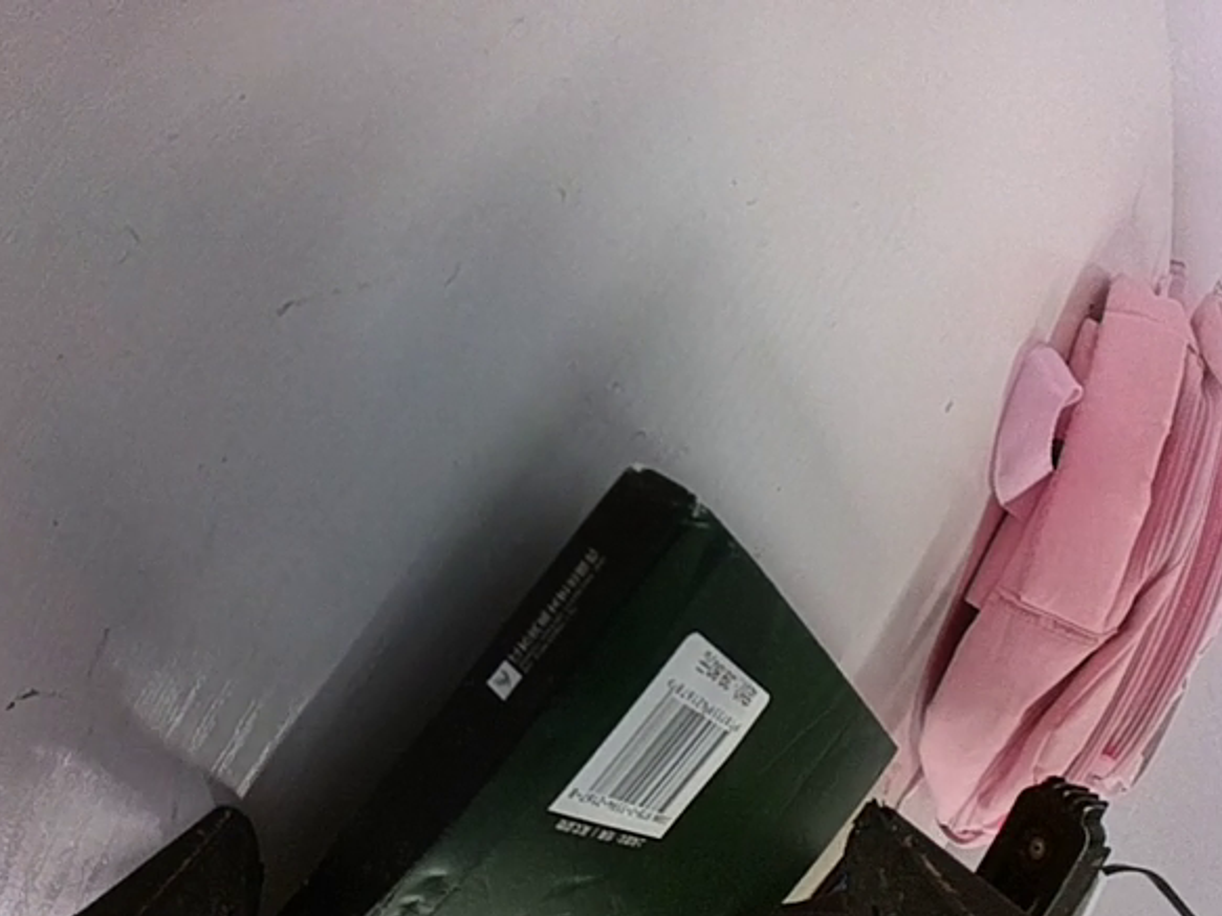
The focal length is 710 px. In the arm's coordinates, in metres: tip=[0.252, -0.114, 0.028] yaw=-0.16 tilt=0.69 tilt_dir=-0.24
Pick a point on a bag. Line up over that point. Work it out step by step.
Bag: pixel (1107, 577)
Going straight down, the gripper lands at: (559, 847)
Error right in the image ≈ 0.226 m
Error up in the image ≈ -0.038 m, ignoring height (the point only appears above the landing spot because of the viewpoint)
Image right, in the arm's axes = (cos(yaw), sin(yaw)) = (cos(-0.16), sin(-0.16)) = (0.987, -0.159)
Image up, in the arm's axes = (-sin(yaw), cos(yaw)) = (0.159, 0.987)
Move = error right · image right + error up · image up = 0.226 · (0.987, -0.159) + (-0.038) · (0.159, 0.987) = (0.217, -0.073) m
Goal = tip + move = (0.252, -0.114) + (0.217, -0.073) = (0.469, -0.187) m
Length of the move = √(0.217² + (-0.073)²) = 0.229 m
Lined up already (within 0.02 m)? 0.229 ≥ 0.02, so no
